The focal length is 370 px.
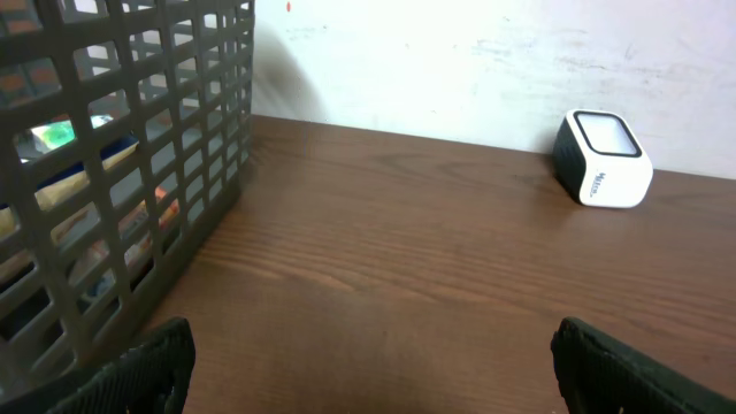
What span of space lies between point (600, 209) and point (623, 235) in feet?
0.167

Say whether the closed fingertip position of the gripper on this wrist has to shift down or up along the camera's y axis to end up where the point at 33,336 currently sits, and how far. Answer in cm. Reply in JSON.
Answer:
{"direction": "down", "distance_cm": 2.2}

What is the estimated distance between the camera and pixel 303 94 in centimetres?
59.6

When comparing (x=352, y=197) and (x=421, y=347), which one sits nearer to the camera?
(x=421, y=347)

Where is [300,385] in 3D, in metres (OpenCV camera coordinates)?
(-0.046, 0.117, 0.244)

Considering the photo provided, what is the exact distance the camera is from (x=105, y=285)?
215 millimetres

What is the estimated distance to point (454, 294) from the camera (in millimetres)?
325

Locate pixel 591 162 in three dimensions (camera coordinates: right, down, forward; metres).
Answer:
(0.267, -0.055, 0.449)

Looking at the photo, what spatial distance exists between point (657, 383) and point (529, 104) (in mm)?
569

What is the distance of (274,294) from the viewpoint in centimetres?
30.5

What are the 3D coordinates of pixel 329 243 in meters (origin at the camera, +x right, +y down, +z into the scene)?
(-0.041, 0.035, 0.366)

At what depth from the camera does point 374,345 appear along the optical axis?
27.5 centimetres

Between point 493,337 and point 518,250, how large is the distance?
0.407ft

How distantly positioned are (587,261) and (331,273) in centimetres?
26.2

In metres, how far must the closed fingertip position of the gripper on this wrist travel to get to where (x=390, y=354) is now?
0.190

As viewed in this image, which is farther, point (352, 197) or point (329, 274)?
point (352, 197)

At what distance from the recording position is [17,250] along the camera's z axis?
143 millimetres

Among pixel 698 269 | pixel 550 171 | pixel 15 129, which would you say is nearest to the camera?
pixel 15 129

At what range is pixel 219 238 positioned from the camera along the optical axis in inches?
13.96

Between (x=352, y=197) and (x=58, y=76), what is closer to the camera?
(x=58, y=76)

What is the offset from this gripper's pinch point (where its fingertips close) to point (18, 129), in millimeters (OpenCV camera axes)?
(-125, -62, 37)

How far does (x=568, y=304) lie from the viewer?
1.083ft

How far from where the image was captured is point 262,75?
586mm

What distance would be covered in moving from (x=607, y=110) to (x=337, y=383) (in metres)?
0.555

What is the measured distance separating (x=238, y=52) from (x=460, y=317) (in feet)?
0.990

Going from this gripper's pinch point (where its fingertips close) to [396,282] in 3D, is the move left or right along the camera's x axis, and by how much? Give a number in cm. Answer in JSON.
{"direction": "right", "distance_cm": 2.3}

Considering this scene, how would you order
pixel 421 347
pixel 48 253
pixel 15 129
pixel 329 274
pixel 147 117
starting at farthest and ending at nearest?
pixel 329 274, pixel 421 347, pixel 147 117, pixel 48 253, pixel 15 129
